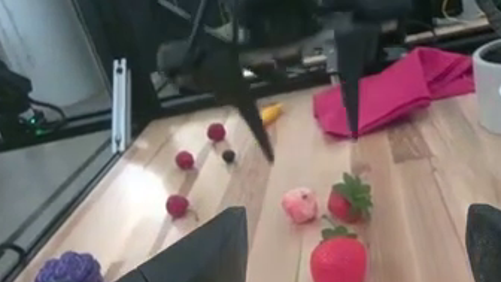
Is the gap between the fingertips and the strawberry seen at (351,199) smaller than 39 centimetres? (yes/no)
yes
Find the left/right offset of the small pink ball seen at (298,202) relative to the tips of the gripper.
left: 2.2 centimetres
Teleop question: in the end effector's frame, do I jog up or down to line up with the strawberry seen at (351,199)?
down
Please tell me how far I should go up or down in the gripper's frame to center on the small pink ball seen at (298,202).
down: 14.0 centimetres
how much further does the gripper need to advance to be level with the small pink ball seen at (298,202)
about 27.4 centimetres
